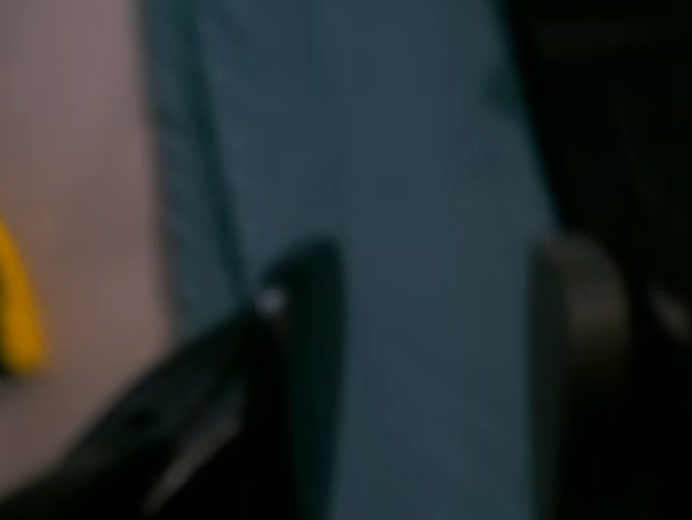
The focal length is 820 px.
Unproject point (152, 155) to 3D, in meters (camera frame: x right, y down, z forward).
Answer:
(-0.061, -0.033, 0.282)

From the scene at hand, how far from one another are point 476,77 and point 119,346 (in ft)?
0.47

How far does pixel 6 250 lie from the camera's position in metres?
0.27

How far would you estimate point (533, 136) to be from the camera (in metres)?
0.27

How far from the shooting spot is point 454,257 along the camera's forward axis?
264 mm

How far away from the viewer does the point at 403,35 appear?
28.5 cm

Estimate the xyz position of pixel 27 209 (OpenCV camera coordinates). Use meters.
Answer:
(-0.100, -0.015, 0.283)

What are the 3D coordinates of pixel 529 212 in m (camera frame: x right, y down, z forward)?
(0.060, -0.015, 0.264)

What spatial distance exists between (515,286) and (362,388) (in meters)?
0.06

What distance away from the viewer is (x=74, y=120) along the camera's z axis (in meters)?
0.29

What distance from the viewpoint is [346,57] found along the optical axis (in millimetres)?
285

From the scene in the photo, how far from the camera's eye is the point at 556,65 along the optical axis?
0.904 feet

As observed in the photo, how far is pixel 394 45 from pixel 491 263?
81mm

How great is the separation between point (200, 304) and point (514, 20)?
141 millimetres

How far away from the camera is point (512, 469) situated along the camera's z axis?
0.808 ft

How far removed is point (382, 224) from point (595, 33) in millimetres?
98

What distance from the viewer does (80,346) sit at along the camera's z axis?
0.27 metres
